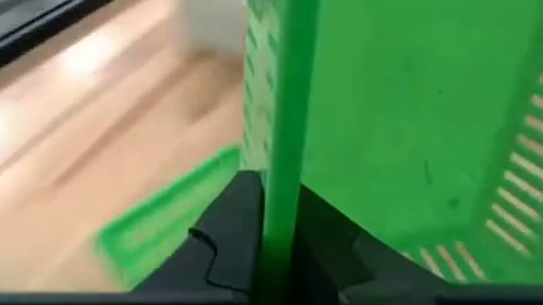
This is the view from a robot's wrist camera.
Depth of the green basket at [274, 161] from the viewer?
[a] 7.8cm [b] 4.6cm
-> [a] 7.8cm
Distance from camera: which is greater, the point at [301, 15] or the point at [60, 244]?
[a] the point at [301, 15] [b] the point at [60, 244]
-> [b] the point at [60, 244]
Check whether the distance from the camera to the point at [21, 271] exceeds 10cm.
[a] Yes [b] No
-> [a] Yes
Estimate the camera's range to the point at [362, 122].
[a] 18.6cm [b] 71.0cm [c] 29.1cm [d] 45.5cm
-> [a] 18.6cm
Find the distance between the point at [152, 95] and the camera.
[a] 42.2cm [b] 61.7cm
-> [a] 42.2cm
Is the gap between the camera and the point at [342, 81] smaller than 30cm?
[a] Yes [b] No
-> [a] Yes
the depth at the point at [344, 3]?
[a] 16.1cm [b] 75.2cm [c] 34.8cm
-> [a] 16.1cm
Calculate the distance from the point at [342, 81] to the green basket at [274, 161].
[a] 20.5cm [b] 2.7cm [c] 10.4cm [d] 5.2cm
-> [c] 10.4cm
